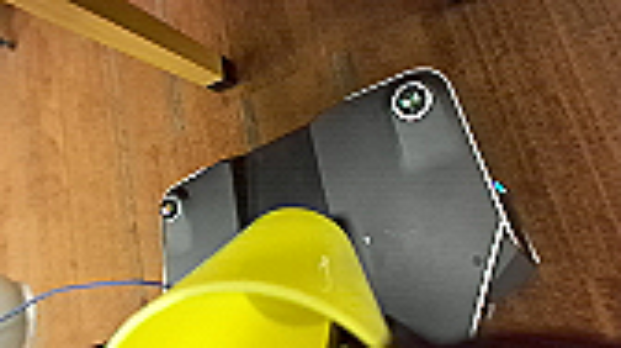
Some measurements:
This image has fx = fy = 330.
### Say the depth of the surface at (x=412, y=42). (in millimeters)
Around 763 millimeters

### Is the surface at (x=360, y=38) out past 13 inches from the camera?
Yep

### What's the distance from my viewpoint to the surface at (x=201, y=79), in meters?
Around 0.940 meters

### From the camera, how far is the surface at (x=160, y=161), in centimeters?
Around 117.8 centimeters

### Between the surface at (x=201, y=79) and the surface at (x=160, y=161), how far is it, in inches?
Around 15.5 inches

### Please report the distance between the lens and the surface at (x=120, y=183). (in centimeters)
Around 129.4 centimeters

